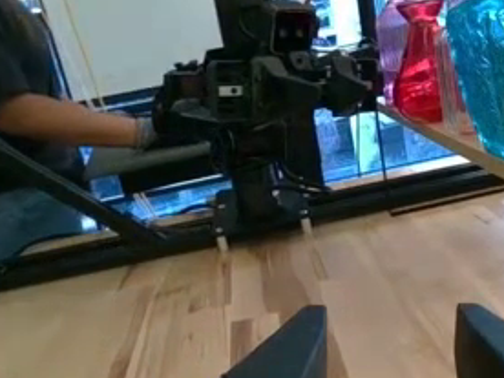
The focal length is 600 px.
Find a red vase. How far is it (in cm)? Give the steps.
Location: (419, 86)
Endpoints: (417, 119), (418, 0)
Span in pixels = √((418 − 417)² + (119 − 0)²) = 119 px
Physical span ≈ 10.1 cm
Distance = focal length × physical span / span in pixels = 600 × 10.1 / 119 = 50.9 cm
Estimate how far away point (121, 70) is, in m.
3.168
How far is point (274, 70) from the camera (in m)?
0.542
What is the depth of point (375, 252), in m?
0.655
